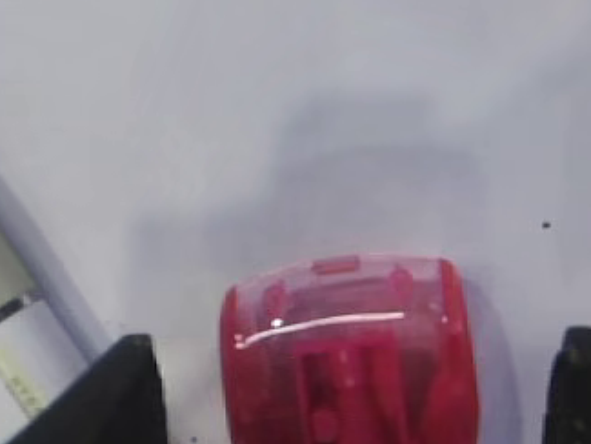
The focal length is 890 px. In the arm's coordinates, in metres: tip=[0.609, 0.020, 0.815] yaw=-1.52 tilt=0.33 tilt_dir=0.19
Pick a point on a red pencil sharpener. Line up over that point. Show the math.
Red pencil sharpener: at (353, 393)
Going straight down, the gripper lands at: (351, 336)
Offset right in the picture ≈ 0.001 m
Offset up in the picture ≈ -0.009 m
Picture right, in the arm's axes = (cos(yaw), sin(yaw)) = (cos(-1.52), sin(-1.52)) = (0.051, -0.999)
Picture up, in the arm's axes = (-sin(yaw), cos(yaw)) = (0.999, 0.051)
Move = offset right · picture right + offset up · picture up = 0.001 · (0.051, -0.999) + (-0.009) · (0.999, 0.051) = (-0.009, -0.001) m
Target = tip + move = (0.609, 0.020) + (-0.009, -0.001) = (0.600, 0.019) m
Length of the move = √((-0.009)² + (-0.001)²) = 0.009 m
Lined up before moving (within 0.02 m)? 0.009 < 0.02, so yes
